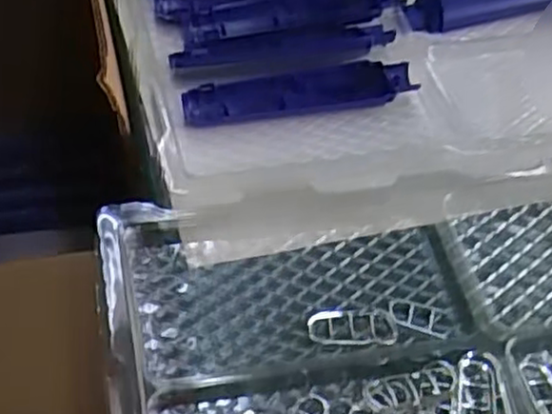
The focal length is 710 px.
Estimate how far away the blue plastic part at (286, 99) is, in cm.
51.3
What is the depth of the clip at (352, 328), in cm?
41.6
